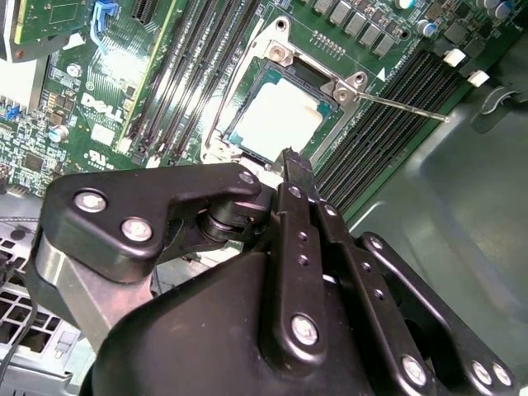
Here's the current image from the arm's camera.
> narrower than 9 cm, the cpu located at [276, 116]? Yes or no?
yes
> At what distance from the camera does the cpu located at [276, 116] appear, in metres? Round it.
approximately 0.20 m
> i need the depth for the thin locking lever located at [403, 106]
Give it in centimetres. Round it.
approximately 20 cm
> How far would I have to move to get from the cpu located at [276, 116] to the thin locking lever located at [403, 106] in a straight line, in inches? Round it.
approximately 3 in
